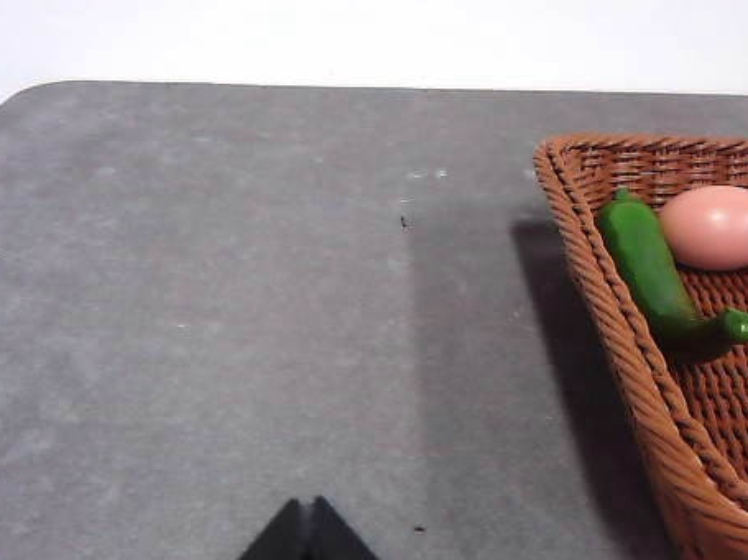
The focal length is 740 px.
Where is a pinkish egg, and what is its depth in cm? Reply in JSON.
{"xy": [722, 224], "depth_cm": 36.8}
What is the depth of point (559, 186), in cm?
36.1
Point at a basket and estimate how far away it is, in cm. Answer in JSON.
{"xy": [633, 390], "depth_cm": 23.6}
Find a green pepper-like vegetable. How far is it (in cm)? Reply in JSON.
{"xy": [658, 273], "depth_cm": 34.2}
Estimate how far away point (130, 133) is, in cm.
60.1
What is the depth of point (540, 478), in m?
0.288
